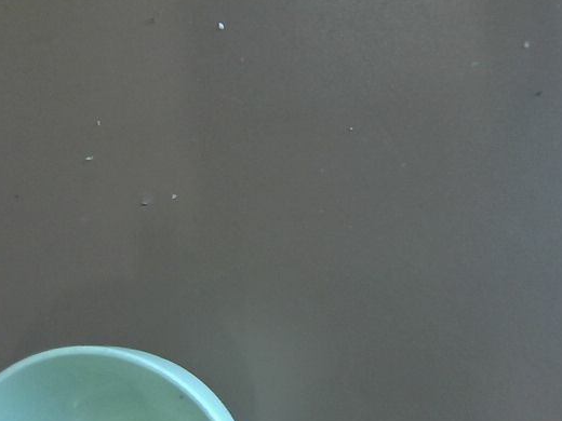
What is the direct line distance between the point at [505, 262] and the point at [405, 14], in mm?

127

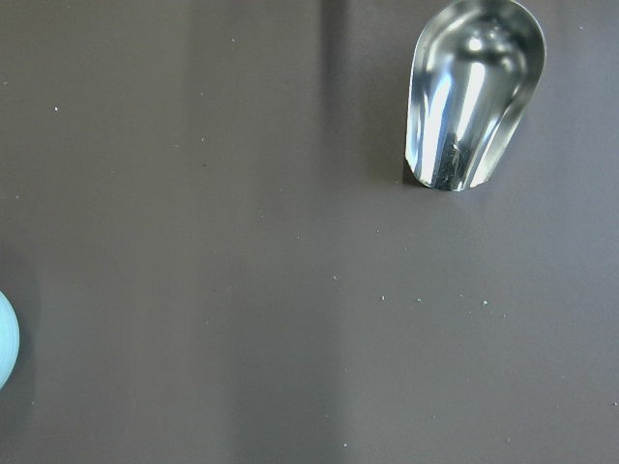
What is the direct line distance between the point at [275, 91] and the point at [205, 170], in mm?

94

